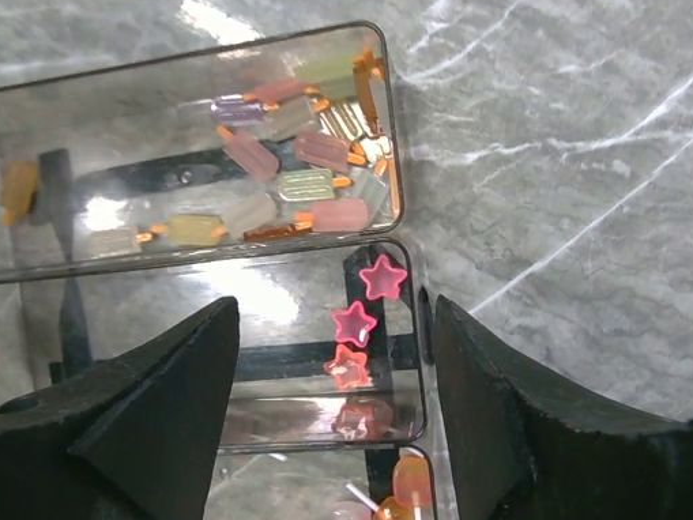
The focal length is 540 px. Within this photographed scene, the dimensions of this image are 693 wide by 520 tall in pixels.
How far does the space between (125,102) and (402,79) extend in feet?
0.44

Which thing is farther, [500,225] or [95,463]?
[500,225]

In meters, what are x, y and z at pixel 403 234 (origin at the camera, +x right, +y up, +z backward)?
(0.027, 0.012, -0.257)

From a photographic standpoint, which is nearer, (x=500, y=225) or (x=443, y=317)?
(x=443, y=317)

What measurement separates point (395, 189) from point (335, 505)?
6.35 inches

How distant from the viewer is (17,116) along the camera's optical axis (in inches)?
10.29

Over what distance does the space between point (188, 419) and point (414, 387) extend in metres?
0.17

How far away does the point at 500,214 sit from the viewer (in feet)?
0.81

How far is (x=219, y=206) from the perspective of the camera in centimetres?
27.2

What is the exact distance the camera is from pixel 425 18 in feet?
0.80

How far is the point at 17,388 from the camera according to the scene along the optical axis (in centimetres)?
30.8

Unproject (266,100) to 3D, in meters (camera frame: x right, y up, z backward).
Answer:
(-0.039, 0.077, -0.256)

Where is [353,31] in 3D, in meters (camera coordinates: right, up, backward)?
(0.003, 0.085, -0.197)

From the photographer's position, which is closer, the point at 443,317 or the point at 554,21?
the point at 443,317

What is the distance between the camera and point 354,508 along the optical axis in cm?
27.1

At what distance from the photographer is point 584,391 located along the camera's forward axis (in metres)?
0.08

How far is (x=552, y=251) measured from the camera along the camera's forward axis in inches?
9.62

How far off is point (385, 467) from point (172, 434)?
7.51 inches

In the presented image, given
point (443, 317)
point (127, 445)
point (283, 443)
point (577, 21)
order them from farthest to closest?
point (283, 443) > point (577, 21) > point (443, 317) > point (127, 445)

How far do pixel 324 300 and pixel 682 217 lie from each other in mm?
167

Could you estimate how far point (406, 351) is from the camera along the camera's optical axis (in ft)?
0.85

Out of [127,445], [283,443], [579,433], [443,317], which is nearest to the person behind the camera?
[579,433]

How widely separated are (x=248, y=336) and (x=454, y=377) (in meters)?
0.18
